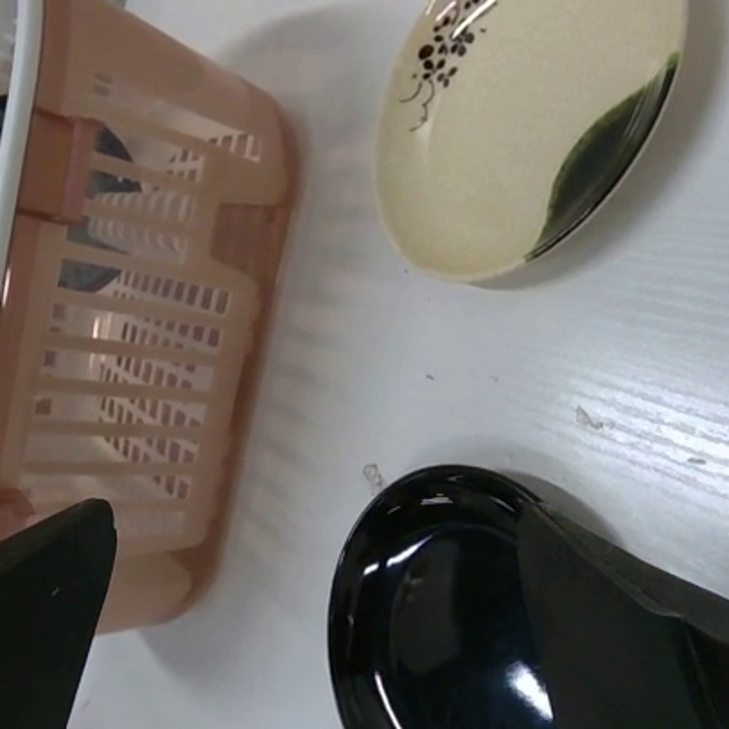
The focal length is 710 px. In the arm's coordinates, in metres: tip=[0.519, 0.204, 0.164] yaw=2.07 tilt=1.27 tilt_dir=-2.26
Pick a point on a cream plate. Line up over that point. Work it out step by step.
Cream plate: at (523, 108)
Going straight down, the gripper lands at: (649, 541)
Error right in the picture ≈ -0.033 m
Error up in the picture ≈ 0.178 m
Picture right, in the arm's axes = (cos(yaw), sin(yaw)) = (cos(2.07), sin(2.07)) = (-0.479, 0.878)
Picture up, in the arm's axes = (-sin(yaw), cos(yaw)) = (-0.878, -0.479)
Move = error right * picture right + error up * picture up = -0.033 * (-0.479, 0.878) + 0.178 * (-0.878, -0.479) = (-0.140, -0.114) m
Target = tip + move = (0.519, 0.204) + (-0.140, -0.114) = (0.379, 0.090) m
Distance to move = sqrt((-0.140)^2 + (-0.114)^2) = 0.181 m
Lined up to begin with (within 0.02 m)? 0.181 >= 0.02, so no
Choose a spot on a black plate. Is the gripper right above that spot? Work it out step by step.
Black plate: at (442, 701)
Going straight down, the gripper lands at: (649, 541)
Error right in the picture ≈ -0.090 m
Error up in the picture ≈ -0.061 m
Picture right, in the arm's axes = (cos(yaw), sin(yaw)) = (cos(2.07), sin(2.07)) = (-0.479, 0.878)
Picture up, in the arm's axes = (-sin(yaw), cos(yaw)) = (-0.878, -0.479)
Move = error right * picture right + error up * picture up = -0.090 * (-0.479, 0.878) + (-0.061) * (-0.878, -0.479) = (0.097, -0.050) m
Target = tip + move = (0.519, 0.204) + (0.097, -0.050) = (0.616, 0.154) m
Distance to move = sqrt(0.097^2 + (-0.050)^2) = 0.109 m
Lined up (within 0.02 m)? 0.109 >= 0.02, so no
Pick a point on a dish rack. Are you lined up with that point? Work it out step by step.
Dish rack: at (67, 394)
Going straight down, the gripper lands at: (649, 541)
Error right in the picture ≈ -0.229 m
Error up in the picture ≈ 0.077 m
Picture right, in the arm's axes = (cos(yaw), sin(yaw)) = (cos(2.07), sin(2.07)) = (-0.479, 0.878)
Picture up, in the arm's axes = (-sin(yaw), cos(yaw)) = (-0.878, -0.479)
Move = error right * picture right + error up * picture up = -0.229 * (-0.479, 0.878) + 0.077 * (-0.878, -0.479) = (0.042, -0.238) m
Target = tip + move = (0.519, 0.204) + (0.042, -0.238) = (0.561, -0.034) m
Distance to move = sqrt(0.042^2 + (-0.238)^2) = 0.242 m
Lined up (within 0.02 m)? 0.242 >= 0.02, so no
